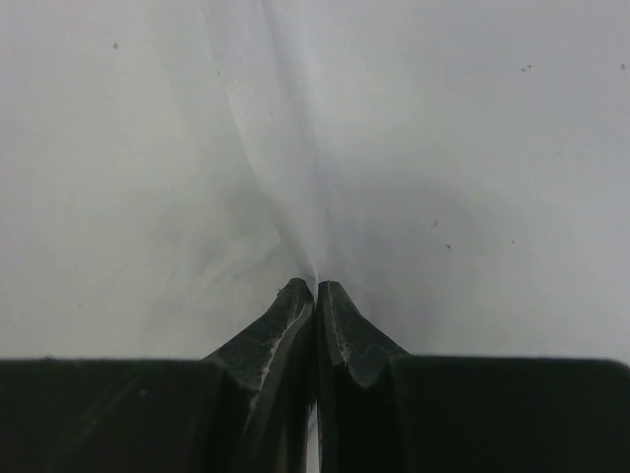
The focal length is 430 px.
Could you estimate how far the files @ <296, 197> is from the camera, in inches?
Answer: approximately 5.9 inches
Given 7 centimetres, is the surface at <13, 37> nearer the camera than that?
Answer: no
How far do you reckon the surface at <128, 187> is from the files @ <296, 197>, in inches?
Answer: approximately 2.3 inches
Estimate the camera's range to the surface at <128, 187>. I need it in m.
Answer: approximately 0.151 metres
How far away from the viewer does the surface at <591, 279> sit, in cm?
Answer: approximately 15.7 centimetres
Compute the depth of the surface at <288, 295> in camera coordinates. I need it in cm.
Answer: approximately 12.5 centimetres
